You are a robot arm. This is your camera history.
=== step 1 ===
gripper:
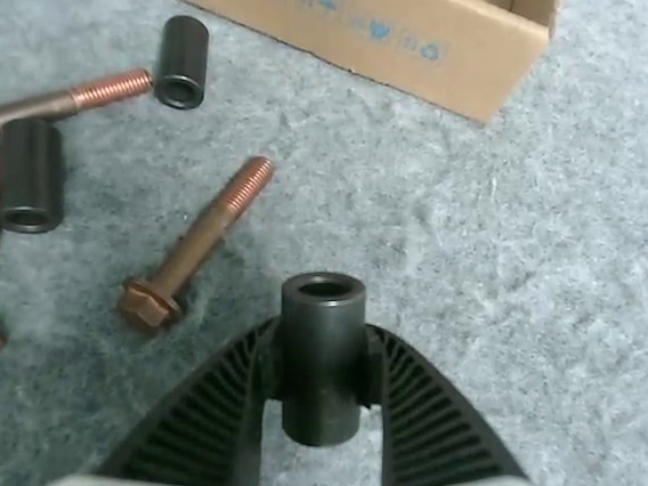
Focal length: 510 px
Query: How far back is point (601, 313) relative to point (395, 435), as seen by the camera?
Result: ~10.4 cm
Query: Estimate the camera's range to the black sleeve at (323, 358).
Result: ~11.5 cm
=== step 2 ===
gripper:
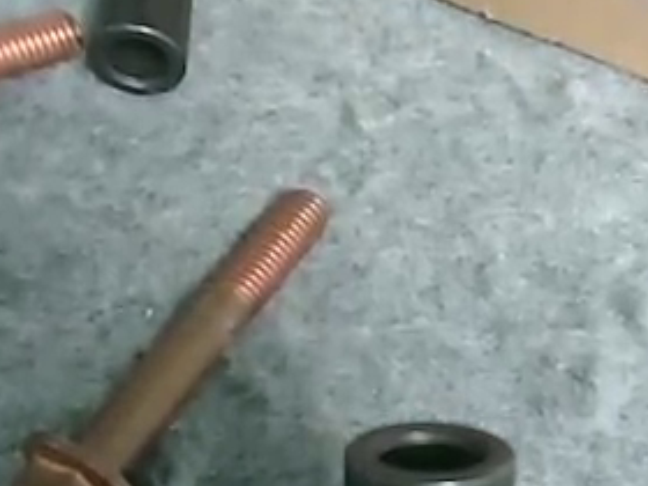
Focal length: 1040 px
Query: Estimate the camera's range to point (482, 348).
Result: ~18.7 cm
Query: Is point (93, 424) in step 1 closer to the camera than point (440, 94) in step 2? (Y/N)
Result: Y
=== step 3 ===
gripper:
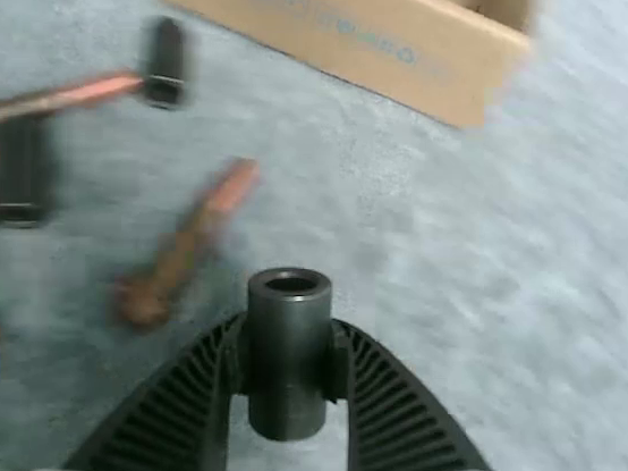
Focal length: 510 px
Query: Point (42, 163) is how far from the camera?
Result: ~17.0 cm
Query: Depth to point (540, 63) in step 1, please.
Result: ~25.2 cm
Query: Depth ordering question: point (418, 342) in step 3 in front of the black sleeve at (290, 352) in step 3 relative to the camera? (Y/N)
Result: N
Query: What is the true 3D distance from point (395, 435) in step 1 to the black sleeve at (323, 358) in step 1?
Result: ~2.9 cm
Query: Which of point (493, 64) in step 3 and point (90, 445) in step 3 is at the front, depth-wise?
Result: Point (90, 445) in step 3
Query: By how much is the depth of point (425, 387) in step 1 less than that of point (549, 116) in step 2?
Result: 11.5 cm
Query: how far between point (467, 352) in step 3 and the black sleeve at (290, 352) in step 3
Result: ~9.3 cm
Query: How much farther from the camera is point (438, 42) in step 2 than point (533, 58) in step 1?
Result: 3.6 cm
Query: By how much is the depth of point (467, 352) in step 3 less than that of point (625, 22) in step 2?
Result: 3.2 cm
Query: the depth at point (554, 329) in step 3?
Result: ~19.5 cm
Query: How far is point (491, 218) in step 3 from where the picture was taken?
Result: ~21.2 cm
